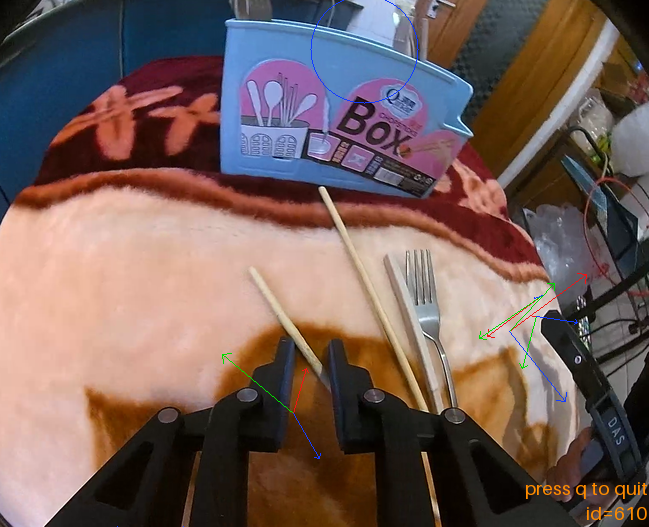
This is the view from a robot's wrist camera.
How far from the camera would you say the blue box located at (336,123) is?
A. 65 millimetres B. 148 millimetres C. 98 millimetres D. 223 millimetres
B.
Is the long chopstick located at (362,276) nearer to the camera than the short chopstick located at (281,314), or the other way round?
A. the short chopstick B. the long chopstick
A.
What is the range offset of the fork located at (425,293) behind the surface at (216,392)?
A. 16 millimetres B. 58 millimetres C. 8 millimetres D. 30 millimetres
B.
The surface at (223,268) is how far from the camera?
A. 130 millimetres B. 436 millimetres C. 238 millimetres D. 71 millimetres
A.
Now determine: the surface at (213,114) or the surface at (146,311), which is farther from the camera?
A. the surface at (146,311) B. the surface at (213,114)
B.
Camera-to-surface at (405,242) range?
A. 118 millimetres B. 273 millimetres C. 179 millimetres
C.
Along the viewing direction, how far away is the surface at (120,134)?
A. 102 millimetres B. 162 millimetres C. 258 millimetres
B.
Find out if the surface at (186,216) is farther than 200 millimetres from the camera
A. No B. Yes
A.
